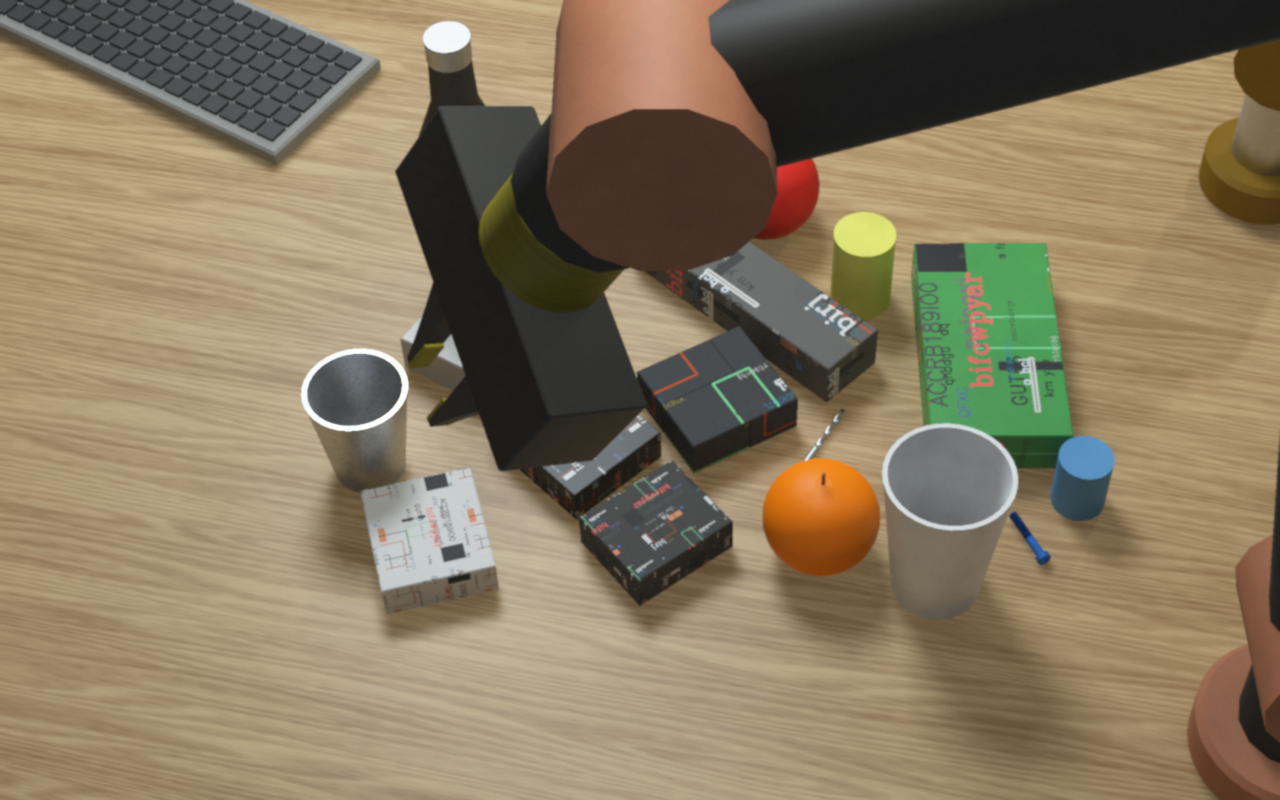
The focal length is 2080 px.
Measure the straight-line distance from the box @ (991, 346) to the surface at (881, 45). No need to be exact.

approximately 0.7 m

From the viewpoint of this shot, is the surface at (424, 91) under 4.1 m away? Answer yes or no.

yes

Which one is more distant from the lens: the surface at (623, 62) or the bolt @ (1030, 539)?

the bolt @ (1030, 539)

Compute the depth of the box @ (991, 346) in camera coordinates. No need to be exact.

approximately 1.4 m

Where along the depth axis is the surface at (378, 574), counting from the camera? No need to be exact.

approximately 1.3 m

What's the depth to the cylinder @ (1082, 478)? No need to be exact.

approximately 1.3 m

